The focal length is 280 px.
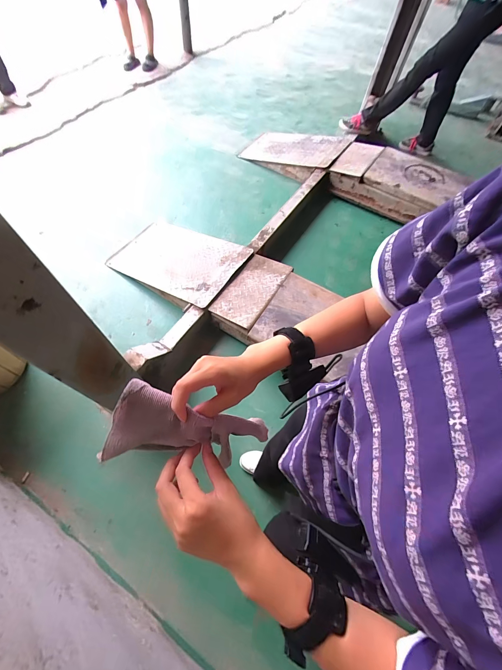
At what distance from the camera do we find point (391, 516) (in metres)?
0.204

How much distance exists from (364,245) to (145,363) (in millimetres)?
1528

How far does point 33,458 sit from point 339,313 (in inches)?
62.03

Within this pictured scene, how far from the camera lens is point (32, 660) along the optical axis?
50.9cm

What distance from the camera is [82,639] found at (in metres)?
0.628

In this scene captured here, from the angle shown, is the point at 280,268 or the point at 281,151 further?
the point at 281,151

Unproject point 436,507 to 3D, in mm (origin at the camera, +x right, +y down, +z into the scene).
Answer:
(113, 106, 177)

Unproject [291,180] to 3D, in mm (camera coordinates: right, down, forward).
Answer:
(290, -1172, 2129)

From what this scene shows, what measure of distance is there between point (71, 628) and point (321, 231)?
206.0cm

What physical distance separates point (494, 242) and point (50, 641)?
1.003m

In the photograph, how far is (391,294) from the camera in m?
0.311

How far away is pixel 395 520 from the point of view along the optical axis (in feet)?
0.657

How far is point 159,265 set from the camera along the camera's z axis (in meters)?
1.602

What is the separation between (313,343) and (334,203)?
1919 mm

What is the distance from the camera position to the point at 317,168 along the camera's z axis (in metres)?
2.032

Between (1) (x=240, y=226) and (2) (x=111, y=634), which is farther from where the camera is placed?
(1) (x=240, y=226)

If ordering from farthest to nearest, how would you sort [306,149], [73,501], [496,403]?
1. [306,149]
2. [73,501]
3. [496,403]

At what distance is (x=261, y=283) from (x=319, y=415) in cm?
112.5

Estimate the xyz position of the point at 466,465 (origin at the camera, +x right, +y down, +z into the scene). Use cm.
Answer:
(13.0, 7.8, 17.6)

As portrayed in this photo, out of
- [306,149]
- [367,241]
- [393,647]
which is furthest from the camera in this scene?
[306,149]

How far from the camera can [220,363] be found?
31.9 cm

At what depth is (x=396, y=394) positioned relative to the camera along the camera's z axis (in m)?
0.228

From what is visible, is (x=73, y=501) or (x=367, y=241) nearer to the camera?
(x=73, y=501)
